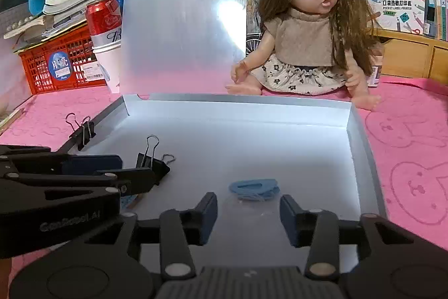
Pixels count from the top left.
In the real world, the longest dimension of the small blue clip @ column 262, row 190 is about 38 millimeters.
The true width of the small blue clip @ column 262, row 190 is 17 millimeters.
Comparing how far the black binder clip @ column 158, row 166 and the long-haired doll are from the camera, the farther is the long-haired doll.
